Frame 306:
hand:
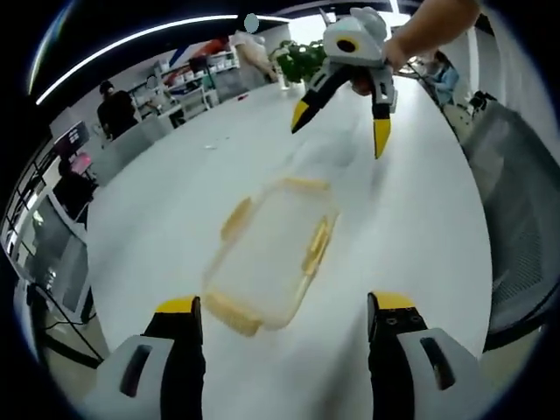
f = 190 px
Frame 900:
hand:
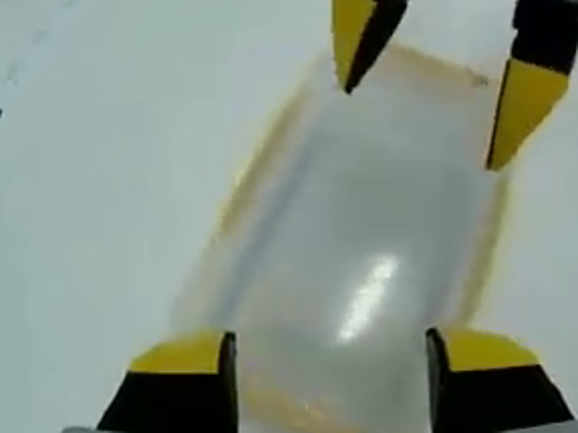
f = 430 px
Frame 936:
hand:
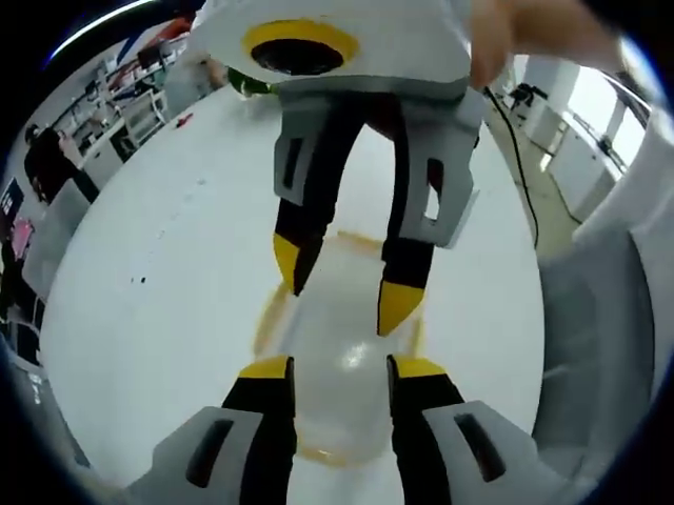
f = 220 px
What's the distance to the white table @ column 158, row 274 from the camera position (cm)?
25 centimeters
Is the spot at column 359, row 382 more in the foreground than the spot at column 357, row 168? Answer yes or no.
yes
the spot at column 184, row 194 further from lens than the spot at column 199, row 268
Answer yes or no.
yes
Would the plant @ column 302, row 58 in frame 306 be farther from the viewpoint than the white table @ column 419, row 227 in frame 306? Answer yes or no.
yes
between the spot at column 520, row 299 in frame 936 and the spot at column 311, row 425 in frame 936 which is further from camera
the spot at column 520, row 299 in frame 936
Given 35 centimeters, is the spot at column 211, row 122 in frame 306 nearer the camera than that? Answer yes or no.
no
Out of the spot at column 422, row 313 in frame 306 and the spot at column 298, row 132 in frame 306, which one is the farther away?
the spot at column 298, row 132 in frame 306
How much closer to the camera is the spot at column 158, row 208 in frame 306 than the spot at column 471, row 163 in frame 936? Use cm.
7 centimeters
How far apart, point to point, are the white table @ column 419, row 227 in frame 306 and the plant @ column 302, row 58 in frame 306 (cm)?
78 centimeters
